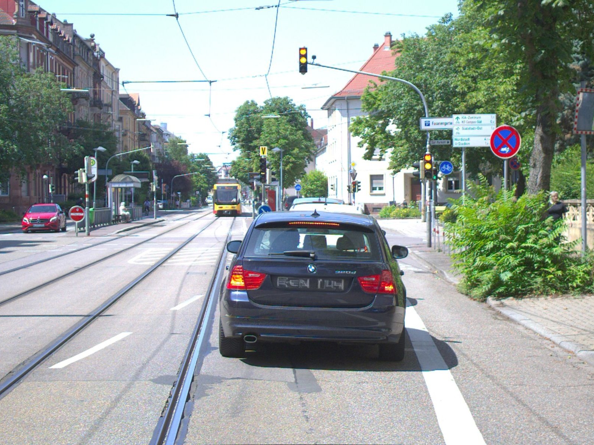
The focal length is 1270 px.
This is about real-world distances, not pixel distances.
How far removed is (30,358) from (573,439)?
5.90 metres

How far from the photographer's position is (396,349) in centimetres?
1160

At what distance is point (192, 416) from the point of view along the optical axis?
359 inches

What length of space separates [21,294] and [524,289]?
814cm

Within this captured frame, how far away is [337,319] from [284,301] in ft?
1.62

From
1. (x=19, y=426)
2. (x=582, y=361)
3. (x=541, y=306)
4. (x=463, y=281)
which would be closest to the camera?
(x=19, y=426)

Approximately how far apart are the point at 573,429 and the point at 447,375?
2.74 meters

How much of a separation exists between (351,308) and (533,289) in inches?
376

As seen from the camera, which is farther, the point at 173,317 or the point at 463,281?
the point at 463,281

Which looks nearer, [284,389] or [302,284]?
[284,389]

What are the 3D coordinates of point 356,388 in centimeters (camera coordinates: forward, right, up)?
(1062, 49, -137)

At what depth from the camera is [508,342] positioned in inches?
574

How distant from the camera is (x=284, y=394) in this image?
10201 millimetres

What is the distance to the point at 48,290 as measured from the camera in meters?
21.8

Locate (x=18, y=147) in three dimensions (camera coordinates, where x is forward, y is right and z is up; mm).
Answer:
(78544, -17180, 4590)

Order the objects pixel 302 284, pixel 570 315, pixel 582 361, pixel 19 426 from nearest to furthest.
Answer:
pixel 19 426 < pixel 302 284 < pixel 582 361 < pixel 570 315

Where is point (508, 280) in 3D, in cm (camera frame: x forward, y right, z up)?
(2033, 338, -93)

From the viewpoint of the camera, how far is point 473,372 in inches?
470

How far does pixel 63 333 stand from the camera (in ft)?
47.9

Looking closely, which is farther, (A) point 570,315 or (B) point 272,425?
(A) point 570,315

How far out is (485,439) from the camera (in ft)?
27.4

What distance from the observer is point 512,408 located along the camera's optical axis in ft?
32.0

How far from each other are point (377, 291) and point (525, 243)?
32.4ft
